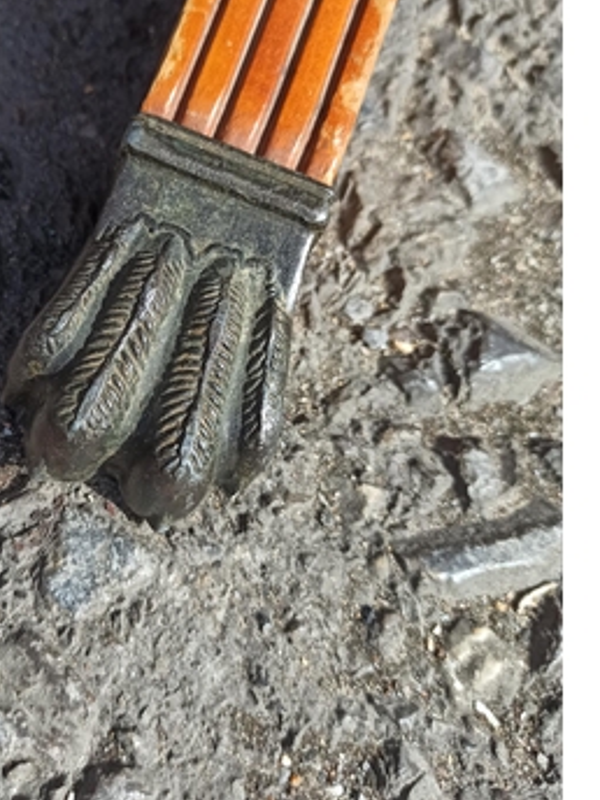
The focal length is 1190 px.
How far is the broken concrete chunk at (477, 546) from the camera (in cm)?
23.0
